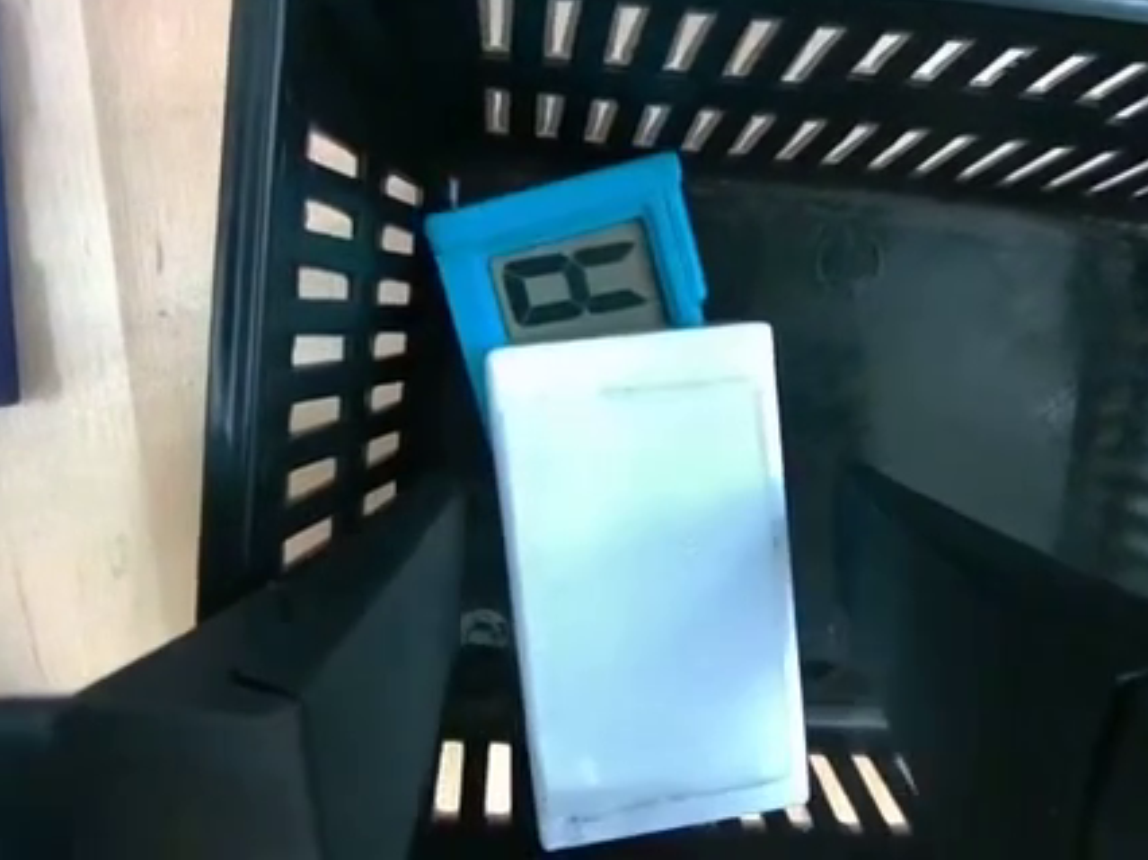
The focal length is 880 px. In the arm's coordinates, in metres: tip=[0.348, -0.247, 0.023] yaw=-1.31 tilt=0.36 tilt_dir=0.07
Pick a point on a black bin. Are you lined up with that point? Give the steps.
Black bin: at (1022, 295)
Going straight down, the gripper lands at: (671, 521)
Error right in the picture: about 0.061 m
Error up in the picture: about 0.030 m
Picture right, in the arm's axes = (cos(yaw), sin(yaw)) = (cos(-1.31), sin(-1.31)) = (0.258, -0.966)
Picture up, in the arm's axes = (-sin(yaw), cos(yaw)) = (0.966, 0.258)
Move = error right * picture right + error up * picture up = 0.061 * (0.258, -0.966) + 0.030 * (0.966, 0.258) = (0.045, -0.051) m
Target = tip + move = (0.348, -0.247) + (0.045, -0.051) = (0.393, -0.298) m
Length of the move = sqrt(0.045^2 + (-0.051)^2) = 0.068 m
Lined up (within 0.02 m)? 0.068 >= 0.02, so no
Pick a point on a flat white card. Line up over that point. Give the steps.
Flat white card: at (642, 575)
Going straight down, the gripper lands at: (671, 521)
Error right in the picture: about -0.005 m
Error up in the picture: about -0.004 m
Picture right, in the arm's axes = (cos(yaw), sin(yaw)) = (cos(-1.31), sin(-1.31)) = (0.258, -0.966)
Picture up, in the arm's axes = (-sin(yaw), cos(yaw)) = (0.966, 0.258)
Move = error right * picture right + error up * picture up = -0.005 * (0.258, -0.966) + (-0.004) * (0.966, 0.258) = (-0.005, 0.004) m
Target = tip + move = (0.348, -0.247) + (-0.005, 0.004) = (0.343, -0.243) m
Length of the move = sqrt((-0.005)^2 + 0.004^2) = 0.006 m
Lined up already (within 0.02 m)? 0.006 < 0.02, so yes
